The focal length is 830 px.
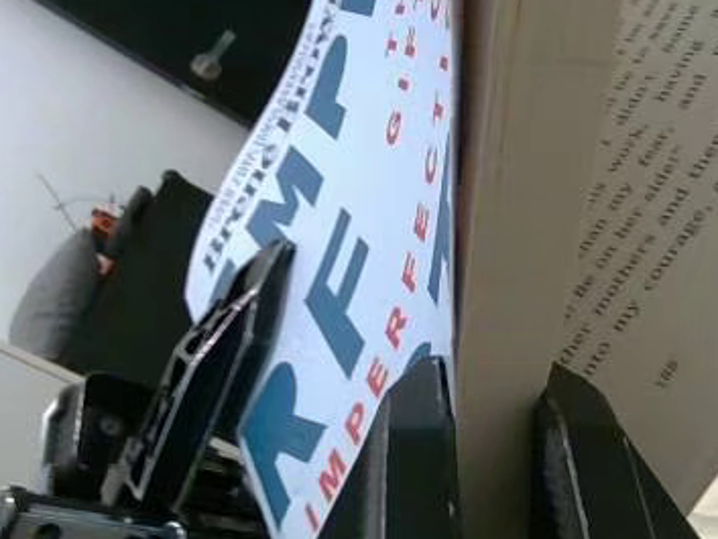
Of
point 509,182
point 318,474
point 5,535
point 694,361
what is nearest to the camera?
point 509,182

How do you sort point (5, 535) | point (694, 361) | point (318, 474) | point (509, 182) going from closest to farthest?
1. point (509, 182)
2. point (694, 361)
3. point (318, 474)
4. point (5, 535)

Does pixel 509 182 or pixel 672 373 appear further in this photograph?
pixel 672 373

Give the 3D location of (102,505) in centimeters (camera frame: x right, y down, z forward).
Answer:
(-6.1, 5.6, 20.2)

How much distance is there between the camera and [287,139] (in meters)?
0.23

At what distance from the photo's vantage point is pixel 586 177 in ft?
0.28

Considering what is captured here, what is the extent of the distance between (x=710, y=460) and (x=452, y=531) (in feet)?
0.23

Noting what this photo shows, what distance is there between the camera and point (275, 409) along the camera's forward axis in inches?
7.39

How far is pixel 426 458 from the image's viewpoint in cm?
7.8

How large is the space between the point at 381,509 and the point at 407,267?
0.07 metres

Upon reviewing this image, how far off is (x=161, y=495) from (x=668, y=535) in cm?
15.3

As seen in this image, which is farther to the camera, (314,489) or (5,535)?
(5,535)

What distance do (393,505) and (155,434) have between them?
0.14m

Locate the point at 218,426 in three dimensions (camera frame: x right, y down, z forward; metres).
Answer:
(-0.032, 0.037, 0.196)

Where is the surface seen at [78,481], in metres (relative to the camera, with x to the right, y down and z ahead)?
(-0.068, 0.052, 0.207)

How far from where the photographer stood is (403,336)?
0.13 m

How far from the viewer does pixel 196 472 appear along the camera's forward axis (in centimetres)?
20.2

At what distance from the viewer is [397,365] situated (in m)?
0.13

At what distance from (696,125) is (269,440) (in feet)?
0.36

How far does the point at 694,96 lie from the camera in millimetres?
139

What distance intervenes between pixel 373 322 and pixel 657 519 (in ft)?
0.27

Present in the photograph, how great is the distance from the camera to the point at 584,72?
0.279 ft
